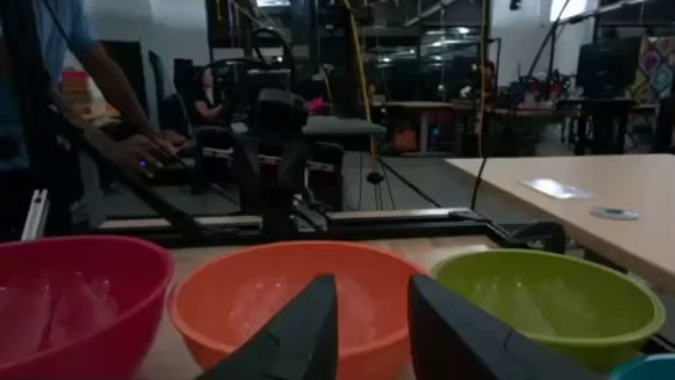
gripper to the orange bowl at (239, 289): go left or go right?
=> left
What is the forward (approach-axis) distance from the jaw tips to the red bowl at (14, 331)?
=> about 9.3 inches
How far am I from the blue bowl at (674, 371), measured at the fingertips?
=> about 13.0 inches
